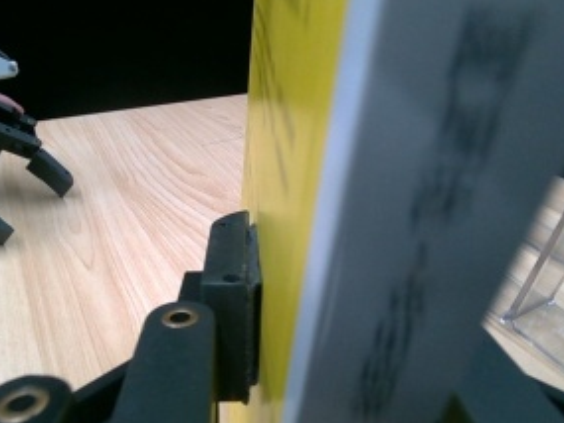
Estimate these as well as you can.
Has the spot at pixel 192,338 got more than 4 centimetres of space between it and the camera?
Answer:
Yes
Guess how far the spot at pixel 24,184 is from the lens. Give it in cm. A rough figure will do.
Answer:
38 centimetres
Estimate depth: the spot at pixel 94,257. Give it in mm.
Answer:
302 millimetres
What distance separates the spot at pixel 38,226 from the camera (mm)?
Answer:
329 millimetres
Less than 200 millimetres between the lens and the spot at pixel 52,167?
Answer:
No
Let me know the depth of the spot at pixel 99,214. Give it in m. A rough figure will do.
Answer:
0.35 metres
